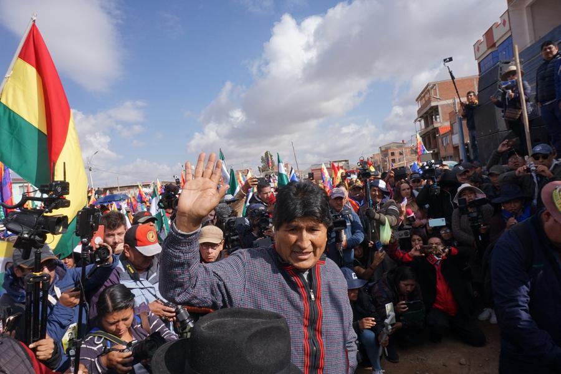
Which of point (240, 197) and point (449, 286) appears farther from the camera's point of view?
point (240, 197)

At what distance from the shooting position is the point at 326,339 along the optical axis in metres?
1.46

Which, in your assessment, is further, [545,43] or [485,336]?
[545,43]

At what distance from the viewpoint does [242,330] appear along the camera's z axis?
1.01 metres

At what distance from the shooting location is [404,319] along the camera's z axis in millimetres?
3869

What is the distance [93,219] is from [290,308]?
1728 millimetres

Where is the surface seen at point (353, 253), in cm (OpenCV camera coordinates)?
(95, 86, 429)

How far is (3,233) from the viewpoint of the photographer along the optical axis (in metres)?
7.59

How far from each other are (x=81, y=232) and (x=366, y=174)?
3.49m

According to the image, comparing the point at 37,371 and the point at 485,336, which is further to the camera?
the point at 485,336

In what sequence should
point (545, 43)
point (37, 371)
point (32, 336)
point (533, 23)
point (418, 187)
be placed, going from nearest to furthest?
1. point (37, 371)
2. point (32, 336)
3. point (545, 43)
4. point (418, 187)
5. point (533, 23)

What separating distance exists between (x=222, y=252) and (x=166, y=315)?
65.7 inches

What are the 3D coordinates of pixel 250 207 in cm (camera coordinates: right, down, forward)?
(-44, 31, 488)

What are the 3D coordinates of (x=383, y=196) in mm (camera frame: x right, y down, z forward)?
(1610, 142, 5207)

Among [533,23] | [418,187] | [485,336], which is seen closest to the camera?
[485,336]

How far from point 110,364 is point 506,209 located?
434 centimetres

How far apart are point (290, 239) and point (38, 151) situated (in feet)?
10.2

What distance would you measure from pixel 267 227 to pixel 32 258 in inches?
96.0

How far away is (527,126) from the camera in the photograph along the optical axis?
16.6ft

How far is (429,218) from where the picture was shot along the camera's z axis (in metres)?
5.02

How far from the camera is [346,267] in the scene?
404 centimetres

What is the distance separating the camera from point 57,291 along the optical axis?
10.1 feet

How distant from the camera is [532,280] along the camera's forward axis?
1798 mm
